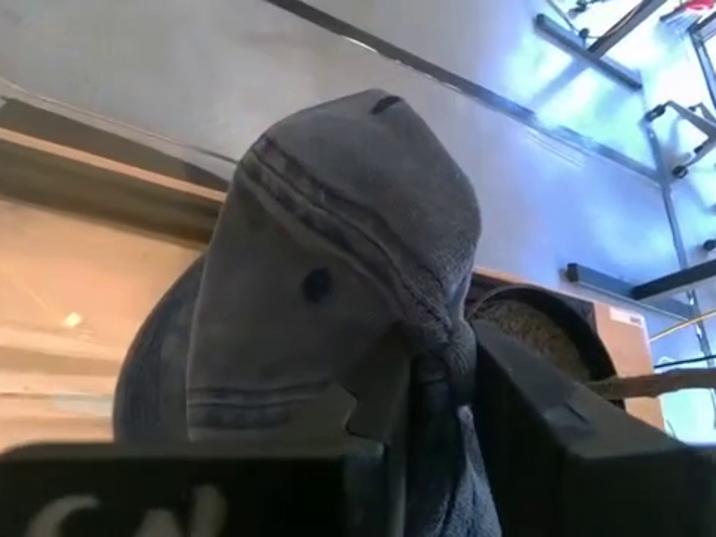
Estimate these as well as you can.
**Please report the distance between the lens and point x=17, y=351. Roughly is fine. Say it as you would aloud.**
Twenty-four centimetres

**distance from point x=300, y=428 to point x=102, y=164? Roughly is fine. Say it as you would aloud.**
Twenty-six centimetres

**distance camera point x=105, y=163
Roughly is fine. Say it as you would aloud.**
Twenty-eight centimetres

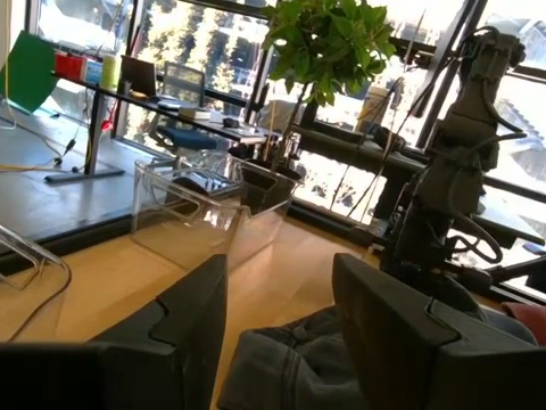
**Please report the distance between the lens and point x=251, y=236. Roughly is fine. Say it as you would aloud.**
Fifty-one centimetres

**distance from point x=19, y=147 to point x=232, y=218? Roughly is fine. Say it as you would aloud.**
Three hundred thirty-nine centimetres

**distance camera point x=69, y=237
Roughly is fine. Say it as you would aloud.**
Forty-two centimetres

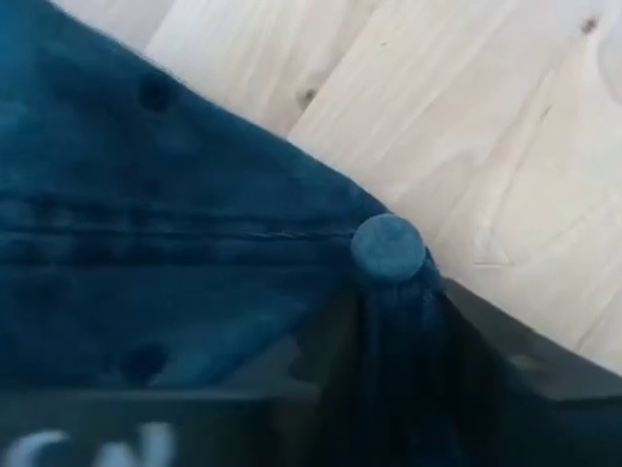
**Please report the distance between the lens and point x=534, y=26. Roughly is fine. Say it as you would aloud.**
Ten centimetres

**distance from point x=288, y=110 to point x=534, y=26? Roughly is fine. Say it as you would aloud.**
Six centimetres

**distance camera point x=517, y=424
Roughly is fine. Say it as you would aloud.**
Six centimetres

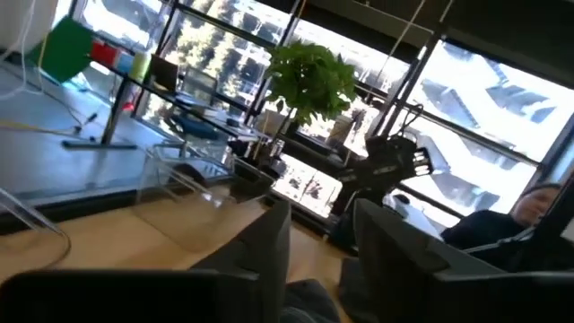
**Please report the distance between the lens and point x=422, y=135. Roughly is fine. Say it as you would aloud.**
Three hundred twenty-one centimetres

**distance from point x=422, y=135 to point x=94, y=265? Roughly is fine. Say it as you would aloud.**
Three hundred thirty-eight centimetres

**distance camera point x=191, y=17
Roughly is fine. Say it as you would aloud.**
Three hundred sixty-six centimetres

